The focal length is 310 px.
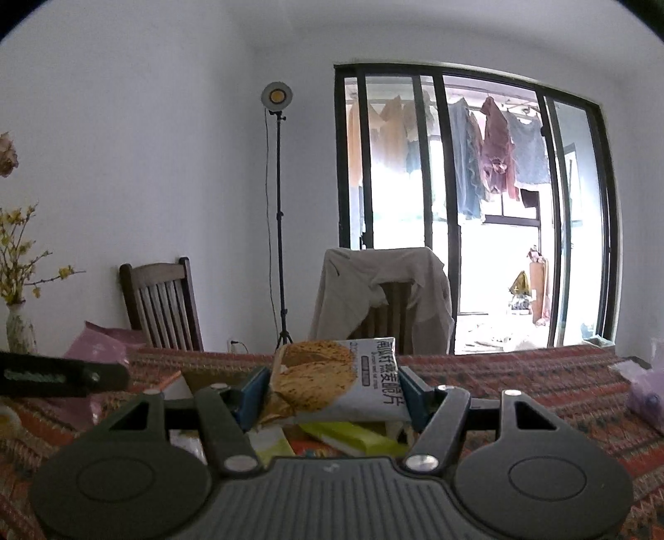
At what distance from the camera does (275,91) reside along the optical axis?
1.471 metres

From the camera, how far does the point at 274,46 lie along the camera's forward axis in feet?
5.543

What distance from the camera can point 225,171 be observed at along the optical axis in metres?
1.565

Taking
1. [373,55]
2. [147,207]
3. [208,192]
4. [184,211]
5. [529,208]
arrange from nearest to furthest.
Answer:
[147,207] < [184,211] < [208,192] < [373,55] < [529,208]

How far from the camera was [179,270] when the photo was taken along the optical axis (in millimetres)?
1155

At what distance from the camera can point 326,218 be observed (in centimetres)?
194.3

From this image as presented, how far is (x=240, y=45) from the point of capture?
4.873ft

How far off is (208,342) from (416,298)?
3.283 ft

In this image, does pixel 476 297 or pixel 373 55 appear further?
pixel 476 297

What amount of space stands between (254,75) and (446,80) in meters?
1.521

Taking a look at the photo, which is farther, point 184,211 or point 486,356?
point 184,211

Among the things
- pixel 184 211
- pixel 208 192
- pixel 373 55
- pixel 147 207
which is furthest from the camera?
pixel 373 55

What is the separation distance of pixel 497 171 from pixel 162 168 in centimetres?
299.6

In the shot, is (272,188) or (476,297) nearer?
(272,188)

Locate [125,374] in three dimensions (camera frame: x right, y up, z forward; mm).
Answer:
(-128, -46, 155)

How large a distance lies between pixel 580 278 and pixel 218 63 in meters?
3.025

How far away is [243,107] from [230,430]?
7.055 feet

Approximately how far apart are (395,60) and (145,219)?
1952mm

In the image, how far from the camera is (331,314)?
4.005ft

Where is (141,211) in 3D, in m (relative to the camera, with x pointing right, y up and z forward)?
(-0.684, 0.318, 0.920)

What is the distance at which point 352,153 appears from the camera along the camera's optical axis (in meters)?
1.959

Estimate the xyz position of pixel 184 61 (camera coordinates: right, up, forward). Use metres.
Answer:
(-0.680, 1.091, 0.971)

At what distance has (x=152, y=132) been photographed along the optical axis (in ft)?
2.950
